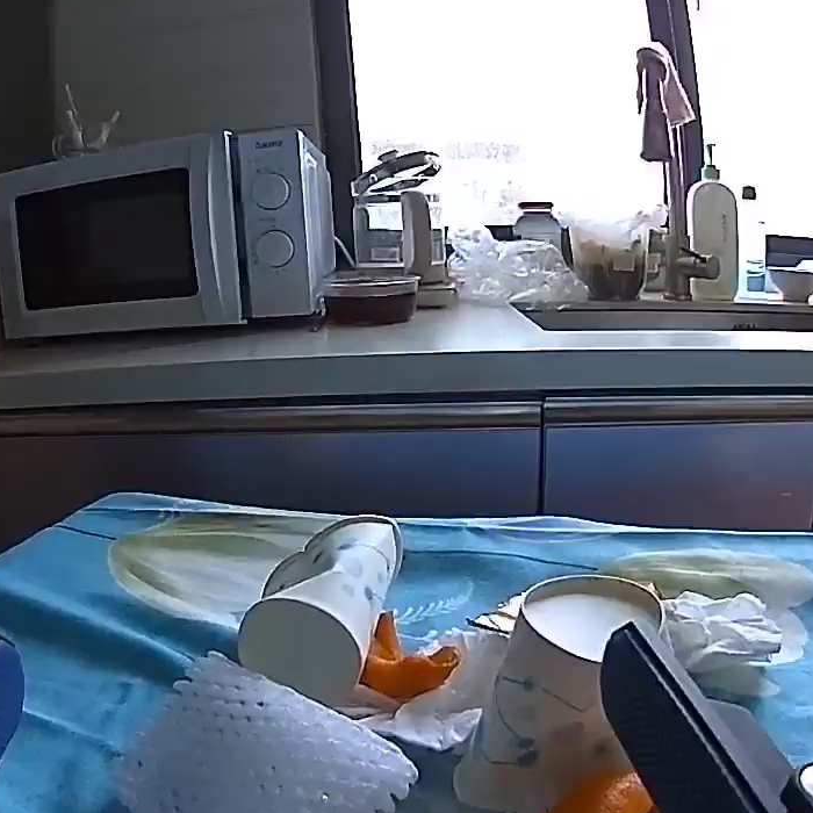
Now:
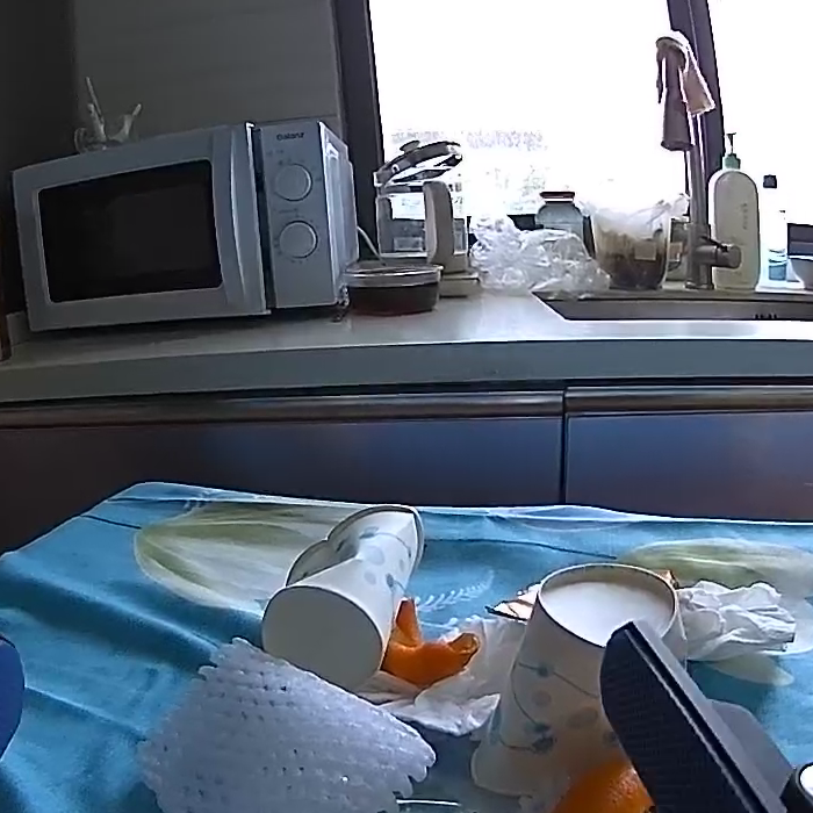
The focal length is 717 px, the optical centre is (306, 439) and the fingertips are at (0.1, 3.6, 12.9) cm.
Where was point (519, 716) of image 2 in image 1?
[503, 730]
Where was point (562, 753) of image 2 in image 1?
[547, 767]
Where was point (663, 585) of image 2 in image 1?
[648, 596]
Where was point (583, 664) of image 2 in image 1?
[569, 677]
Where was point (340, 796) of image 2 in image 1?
out of view
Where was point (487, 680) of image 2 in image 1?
[469, 693]
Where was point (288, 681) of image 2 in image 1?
[265, 695]
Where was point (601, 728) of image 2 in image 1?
[589, 740]
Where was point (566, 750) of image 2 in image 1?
[551, 765]
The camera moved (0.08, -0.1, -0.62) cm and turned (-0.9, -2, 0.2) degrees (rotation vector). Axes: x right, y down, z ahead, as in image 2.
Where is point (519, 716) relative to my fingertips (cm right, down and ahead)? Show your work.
Match in image 1: (503, 730)
Lens distortion: too large to triangulate
Estimated depth ≈ 23.2 cm
Right of the camera ≈ 7.5 cm
Down from the camera ≈ 9.8 cm
From the fingertips = (right, down, depth) - fingertips = (7.5, 9.8, 23.2) - (0.1, 3.6, 12.9) = (7.4, 6.2, 10.3) cm
Between the fingers? no
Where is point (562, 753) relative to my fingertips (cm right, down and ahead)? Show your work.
Match in image 1: (547, 767)
Lens distortion: too large to triangulate
Estimated depth ≈ 22.9 cm
Right of the camera ≈ 9.2 cm
Down from the camera ≈ 11.3 cm
From the fingertips = (right, down, depth) - fingertips = (9.2, 11.3, 22.9) - (0.1, 3.6, 12.9) = (9.1, 7.7, 10.0) cm
Between the fingers? no
